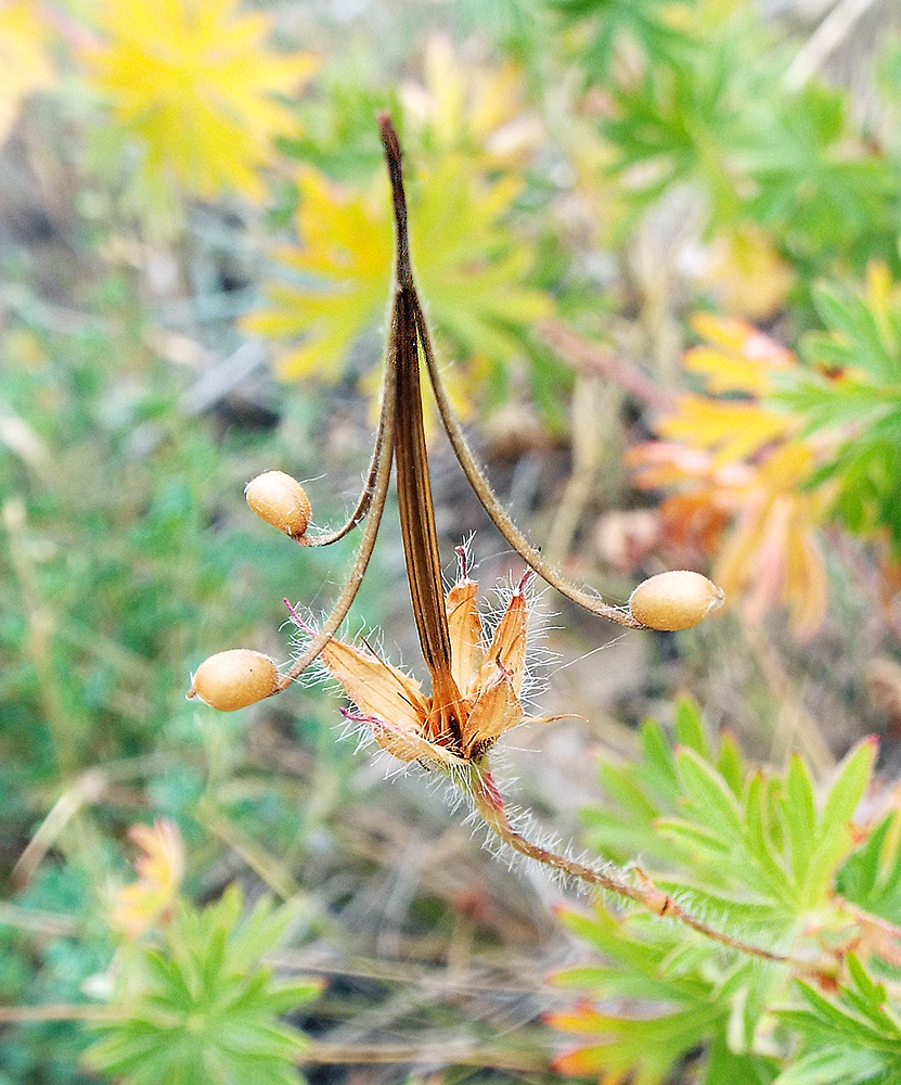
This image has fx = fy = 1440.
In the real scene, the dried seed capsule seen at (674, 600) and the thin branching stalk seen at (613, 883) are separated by 1.8 cm, point to point.
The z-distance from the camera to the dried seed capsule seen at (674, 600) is 6.6 cm.
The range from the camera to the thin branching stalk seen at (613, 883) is 7.6 cm.
